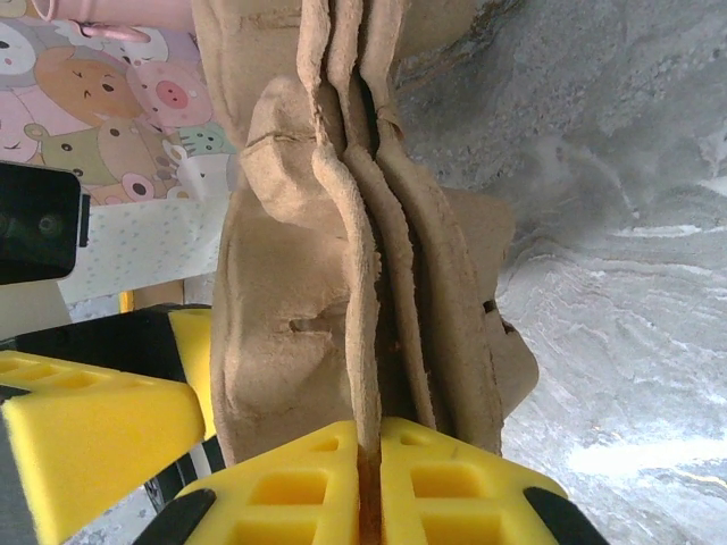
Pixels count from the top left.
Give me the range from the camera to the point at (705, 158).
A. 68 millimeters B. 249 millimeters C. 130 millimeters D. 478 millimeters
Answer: C
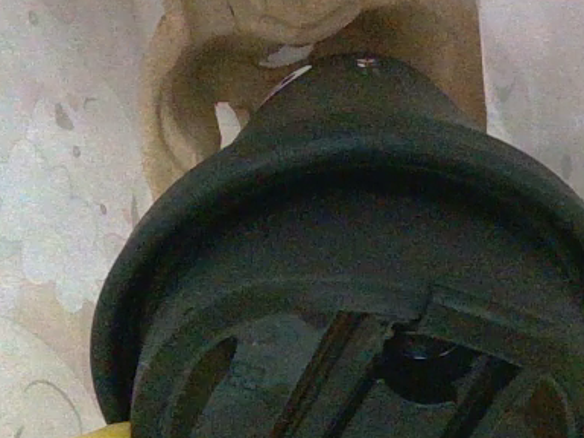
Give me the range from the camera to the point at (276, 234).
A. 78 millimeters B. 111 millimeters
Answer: A
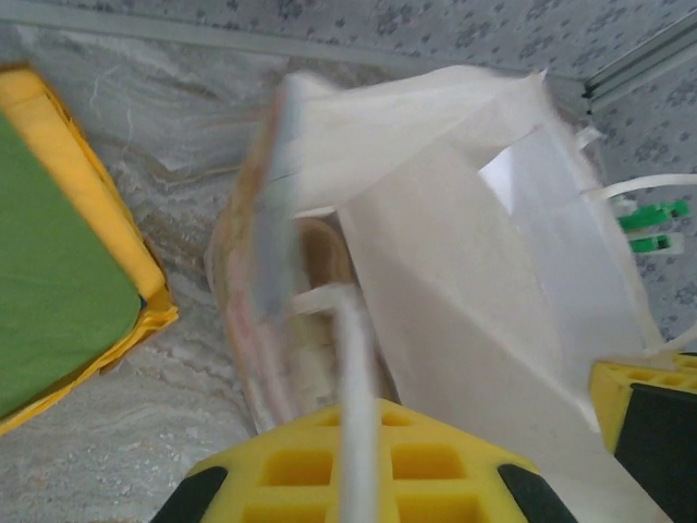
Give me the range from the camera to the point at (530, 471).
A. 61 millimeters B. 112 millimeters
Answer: A
